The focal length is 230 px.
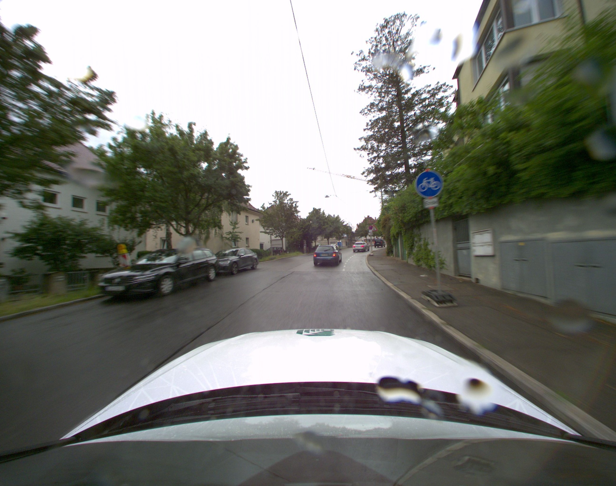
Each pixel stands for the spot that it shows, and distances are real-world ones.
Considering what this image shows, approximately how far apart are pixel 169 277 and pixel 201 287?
125 cm

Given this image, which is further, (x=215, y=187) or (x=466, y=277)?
(x=215, y=187)

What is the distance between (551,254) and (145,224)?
53.9ft

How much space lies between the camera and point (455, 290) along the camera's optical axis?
6127 mm

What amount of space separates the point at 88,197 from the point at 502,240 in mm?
23521

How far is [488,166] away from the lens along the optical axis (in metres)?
5.18

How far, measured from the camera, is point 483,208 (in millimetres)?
6607

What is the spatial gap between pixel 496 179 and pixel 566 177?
5.55 feet

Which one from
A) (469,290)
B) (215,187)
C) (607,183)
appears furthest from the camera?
(215,187)

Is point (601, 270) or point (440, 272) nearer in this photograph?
point (601, 270)

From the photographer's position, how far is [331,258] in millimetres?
14915

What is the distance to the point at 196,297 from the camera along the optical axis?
6.85 metres

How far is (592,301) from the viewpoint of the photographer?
3847 millimetres

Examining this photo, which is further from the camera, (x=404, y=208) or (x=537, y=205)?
(x=404, y=208)

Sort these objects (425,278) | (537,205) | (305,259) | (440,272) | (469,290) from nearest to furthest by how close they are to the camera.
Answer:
(537,205) < (469,290) < (425,278) < (440,272) < (305,259)

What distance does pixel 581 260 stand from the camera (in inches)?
158

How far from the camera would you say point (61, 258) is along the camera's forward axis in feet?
39.4

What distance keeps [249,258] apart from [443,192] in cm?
1070

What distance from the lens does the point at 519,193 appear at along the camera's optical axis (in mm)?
5015

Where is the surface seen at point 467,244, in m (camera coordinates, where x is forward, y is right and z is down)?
(7.69, 5.18, 0.10)

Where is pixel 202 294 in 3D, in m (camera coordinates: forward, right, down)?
(7.09, -3.37, 1.62)

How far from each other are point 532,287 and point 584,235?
152cm

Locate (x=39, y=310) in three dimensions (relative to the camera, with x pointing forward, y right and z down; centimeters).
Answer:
(565, -669, 166)
